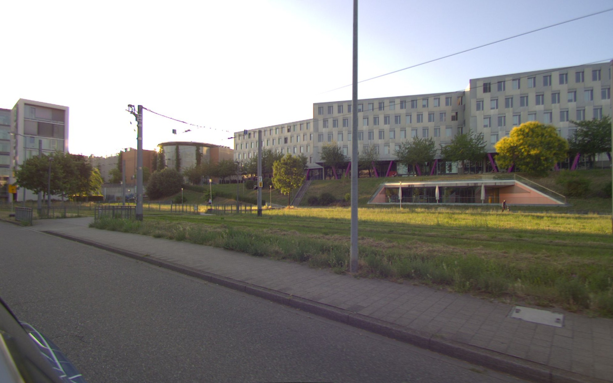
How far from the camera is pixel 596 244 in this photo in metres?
8.15

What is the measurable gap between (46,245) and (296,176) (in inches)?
1686

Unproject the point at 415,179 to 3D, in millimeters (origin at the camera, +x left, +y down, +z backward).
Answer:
(-23413, -2103, -65321)

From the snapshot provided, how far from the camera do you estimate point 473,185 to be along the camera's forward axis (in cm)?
5720

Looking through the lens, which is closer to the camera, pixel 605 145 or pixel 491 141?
pixel 605 145

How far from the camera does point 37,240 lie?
469 inches

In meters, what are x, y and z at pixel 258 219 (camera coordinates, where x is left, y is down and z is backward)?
(2.70, 1.79, -19.89)

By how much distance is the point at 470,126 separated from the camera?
231ft

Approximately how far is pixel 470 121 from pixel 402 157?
16.8 meters

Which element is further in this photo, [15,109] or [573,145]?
[15,109]

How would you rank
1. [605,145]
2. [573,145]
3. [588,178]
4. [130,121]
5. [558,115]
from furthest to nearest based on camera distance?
1. [558,115]
2. [573,145]
3. [605,145]
4. [588,178]
5. [130,121]

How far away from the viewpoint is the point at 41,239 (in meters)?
12.0

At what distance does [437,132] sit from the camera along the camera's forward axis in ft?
262

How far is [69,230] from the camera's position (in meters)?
14.7

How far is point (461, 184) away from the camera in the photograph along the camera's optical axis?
58348 millimetres

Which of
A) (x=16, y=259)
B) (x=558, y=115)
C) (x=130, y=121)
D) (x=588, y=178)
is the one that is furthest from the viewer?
(x=558, y=115)

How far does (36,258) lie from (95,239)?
10.2 ft

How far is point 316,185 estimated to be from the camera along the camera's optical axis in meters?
77.5

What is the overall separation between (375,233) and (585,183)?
49481 millimetres

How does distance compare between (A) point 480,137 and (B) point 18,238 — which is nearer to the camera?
(B) point 18,238

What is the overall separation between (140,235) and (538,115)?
78332 millimetres

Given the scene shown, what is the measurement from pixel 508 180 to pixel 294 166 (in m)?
36.4

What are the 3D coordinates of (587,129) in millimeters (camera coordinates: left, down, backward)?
(-46491, -9693, -51839)
